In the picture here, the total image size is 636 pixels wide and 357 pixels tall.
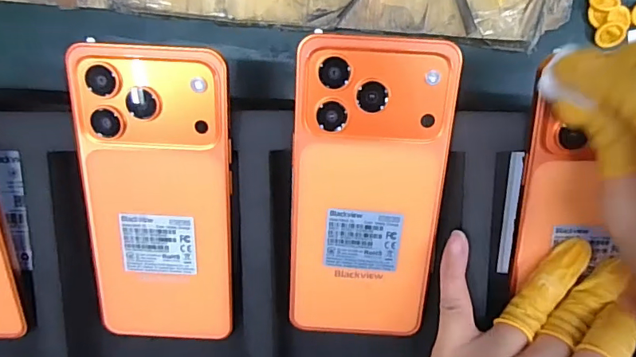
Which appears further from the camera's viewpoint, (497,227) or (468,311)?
(497,227)

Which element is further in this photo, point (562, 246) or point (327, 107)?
point (562, 246)

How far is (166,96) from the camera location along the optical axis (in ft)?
0.717

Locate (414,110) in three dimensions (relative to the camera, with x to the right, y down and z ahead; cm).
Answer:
(4.6, -3.2, 21.9)

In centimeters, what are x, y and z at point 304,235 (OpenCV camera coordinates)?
(-0.7, 3.0, 24.2)

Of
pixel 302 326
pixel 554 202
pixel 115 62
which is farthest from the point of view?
pixel 302 326

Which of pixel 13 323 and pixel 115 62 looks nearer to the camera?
pixel 115 62

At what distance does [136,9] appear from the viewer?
1.156 ft

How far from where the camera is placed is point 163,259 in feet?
0.824

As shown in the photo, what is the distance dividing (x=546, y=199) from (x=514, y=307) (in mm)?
58

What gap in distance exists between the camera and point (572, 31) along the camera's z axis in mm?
343

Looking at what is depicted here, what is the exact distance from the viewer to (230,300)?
25.6cm

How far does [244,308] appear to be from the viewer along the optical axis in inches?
9.92

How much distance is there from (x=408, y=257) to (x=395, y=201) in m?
0.034

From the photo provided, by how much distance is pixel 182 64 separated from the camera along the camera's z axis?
0.215 m

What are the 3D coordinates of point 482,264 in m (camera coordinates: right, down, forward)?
(0.088, 0.046, 0.247)

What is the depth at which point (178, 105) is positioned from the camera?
0.220 metres

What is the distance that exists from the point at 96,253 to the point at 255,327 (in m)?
0.097

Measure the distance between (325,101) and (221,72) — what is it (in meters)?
0.051

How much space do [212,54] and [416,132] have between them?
103mm

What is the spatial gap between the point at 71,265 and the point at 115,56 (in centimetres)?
12.4

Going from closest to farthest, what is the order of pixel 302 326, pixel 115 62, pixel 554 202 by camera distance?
pixel 115 62
pixel 554 202
pixel 302 326

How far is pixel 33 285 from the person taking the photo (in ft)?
0.857
